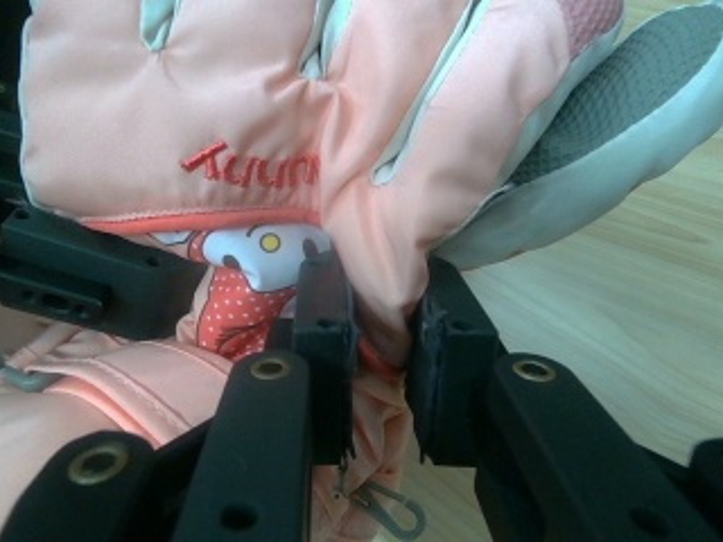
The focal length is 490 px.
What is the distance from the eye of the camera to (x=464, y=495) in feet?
0.756

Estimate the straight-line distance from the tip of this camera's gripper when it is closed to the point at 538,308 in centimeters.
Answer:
18.1

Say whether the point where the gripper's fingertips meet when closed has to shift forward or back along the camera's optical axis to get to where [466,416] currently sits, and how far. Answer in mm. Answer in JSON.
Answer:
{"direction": "back", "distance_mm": 35}

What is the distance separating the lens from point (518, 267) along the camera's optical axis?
282 mm

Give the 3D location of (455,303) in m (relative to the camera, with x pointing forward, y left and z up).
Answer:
(0.081, -0.015, -0.005)

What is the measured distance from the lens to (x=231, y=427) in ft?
0.173

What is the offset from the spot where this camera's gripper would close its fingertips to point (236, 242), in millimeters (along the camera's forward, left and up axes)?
(-25, 23, 12)

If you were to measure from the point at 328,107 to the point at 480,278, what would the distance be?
22.0 cm

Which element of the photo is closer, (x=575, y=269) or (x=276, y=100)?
(x=276, y=100)

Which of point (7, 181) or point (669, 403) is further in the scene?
point (669, 403)

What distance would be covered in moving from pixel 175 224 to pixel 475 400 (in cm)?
5.9

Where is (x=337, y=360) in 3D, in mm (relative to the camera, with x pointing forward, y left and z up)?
(70, 4, -13)

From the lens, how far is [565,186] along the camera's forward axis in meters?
0.084

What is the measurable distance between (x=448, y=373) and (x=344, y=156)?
0.039 metres

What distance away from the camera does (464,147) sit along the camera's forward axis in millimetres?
75

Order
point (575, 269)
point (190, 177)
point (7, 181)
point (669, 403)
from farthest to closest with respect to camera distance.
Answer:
point (575, 269)
point (669, 403)
point (7, 181)
point (190, 177)

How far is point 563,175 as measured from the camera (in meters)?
0.083

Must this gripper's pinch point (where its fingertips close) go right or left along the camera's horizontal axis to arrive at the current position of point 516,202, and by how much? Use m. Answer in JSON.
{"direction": "right", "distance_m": 0.026}

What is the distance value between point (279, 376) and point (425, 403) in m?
0.027

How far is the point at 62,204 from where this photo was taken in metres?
0.086

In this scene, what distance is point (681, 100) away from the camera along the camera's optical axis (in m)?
0.078

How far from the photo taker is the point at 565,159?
83mm

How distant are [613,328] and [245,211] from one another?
22.1 centimetres

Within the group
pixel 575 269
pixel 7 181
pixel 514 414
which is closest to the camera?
pixel 514 414

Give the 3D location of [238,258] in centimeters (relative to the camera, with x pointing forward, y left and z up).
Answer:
(8.8, 2.2, 0.2)

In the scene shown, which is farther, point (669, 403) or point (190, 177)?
point (669, 403)

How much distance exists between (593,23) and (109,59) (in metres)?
0.077
